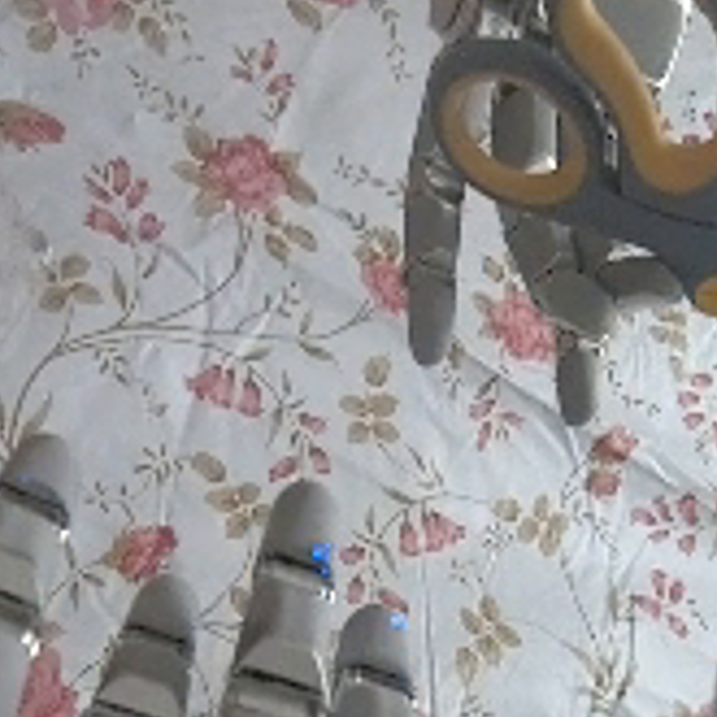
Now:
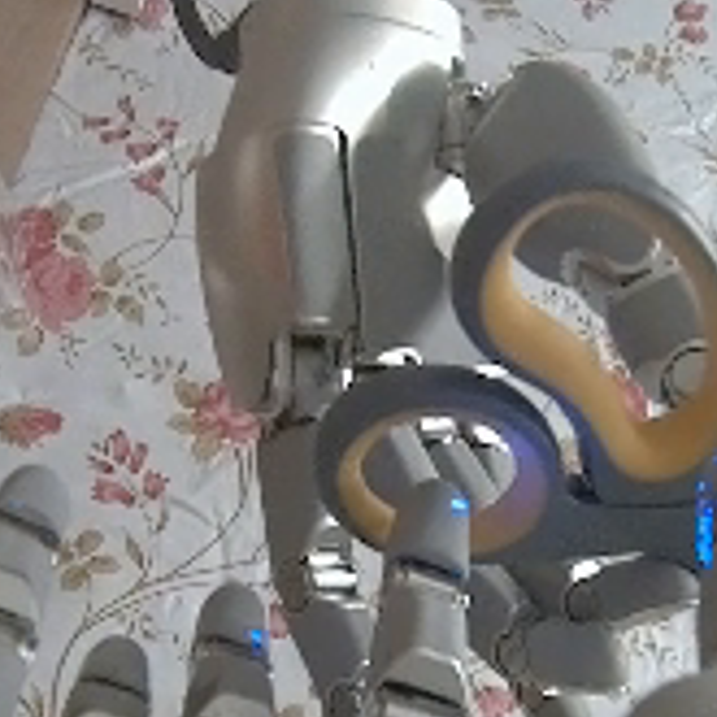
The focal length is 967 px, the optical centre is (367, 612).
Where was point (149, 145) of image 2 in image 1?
out of view
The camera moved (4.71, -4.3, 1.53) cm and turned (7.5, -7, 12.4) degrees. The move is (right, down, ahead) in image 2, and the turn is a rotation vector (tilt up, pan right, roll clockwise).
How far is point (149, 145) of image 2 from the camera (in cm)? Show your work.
Same point in image 1: out of view, so can't triangulate
Estimated depth: about 79.6 cm
